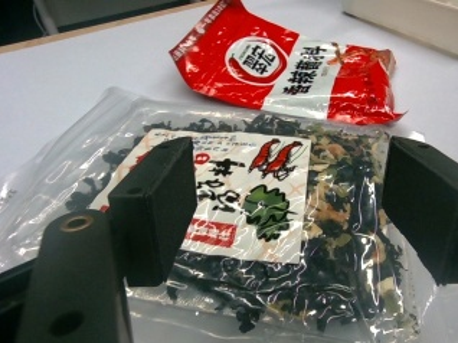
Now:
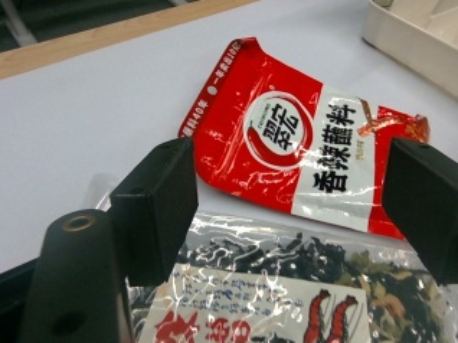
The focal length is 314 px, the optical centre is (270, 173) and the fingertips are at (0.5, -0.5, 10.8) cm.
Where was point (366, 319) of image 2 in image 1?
[308, 153]
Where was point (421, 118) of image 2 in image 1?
[384, 50]
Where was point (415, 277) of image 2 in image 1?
[361, 139]
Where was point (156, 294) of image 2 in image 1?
[140, 142]
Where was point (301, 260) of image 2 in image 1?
[261, 126]
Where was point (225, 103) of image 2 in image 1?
[211, 39]
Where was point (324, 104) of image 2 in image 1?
[299, 47]
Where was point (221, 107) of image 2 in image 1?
[207, 42]
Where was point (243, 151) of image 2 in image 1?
[223, 71]
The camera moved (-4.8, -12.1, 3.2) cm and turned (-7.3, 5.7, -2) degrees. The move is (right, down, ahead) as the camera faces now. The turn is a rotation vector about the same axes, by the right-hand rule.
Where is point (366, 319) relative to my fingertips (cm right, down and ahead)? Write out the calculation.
In image 1: (308, 153)
Lens distortion: small
Corrected for the turn = (308, 153) rotated by (7.3, -5.7, 2) degrees = (278, 113)
Parallax in y = 113 − 319 = -206 px
Pixels from centre = 113 − 173 = -60 px
Depth = (focal length × move down − pixels from centre × move ahead) / parallax = (314 × (-12.1) − (-60) × 3.2) / (-206) = (-3799.4 − (-192)) / (-206) = -3607.4 / (-206) = 17.5 cm
Right of the camera = (x − centre x) × depth / focal length = (366 − 270) × 17.5 / 314 = 5.4 cm
Down from the camera = (y − centre y) × depth / focal length = (319 − 173) × 17.5 / 314 = 8.1 cm
From the fingertips = (right, down, depth) − fingertips = (5.4, 8.1, 17.5) − (0.5, -0.5, 10.8) = (4.9, 8.6, 6.7) cm
Between the fingers? no
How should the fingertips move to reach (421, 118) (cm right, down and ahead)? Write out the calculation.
In image 1: (384, 50)
Lens distortion: small
Corrected for the turn = (384, 50) rotated by (7.3, -5.7, 2) degrees = (360, 10)
Parallax in y = 10 − 118 = -108 px
Pixels from centre = 10 − 173 = -163 px
Depth = (focal length × move down − pixels from centre × move ahead) / parallax = (314 × (-12.1) − (-163) × 3.2) / (-108) = (-3799.4 − (-521.6)) / (-108) = -3277.8 / (-108) = 30.4 cm
Right of the camera = (x − centre x) × depth / focal length = (421 − 270) × 30.4 / 314 = 14.6 cm
Down from the camera = (y − centre y) × depth / focal length = (118 − 173) × 30.4 / 314 = -5.3 cm
From the fingertips = (right, down, depth) − fingertips = (14.6, -5.3, 30.4) − (0.5, -0.5, 10.8) = (14.1, -4.8, 19.6) cm
Between the fingers? no
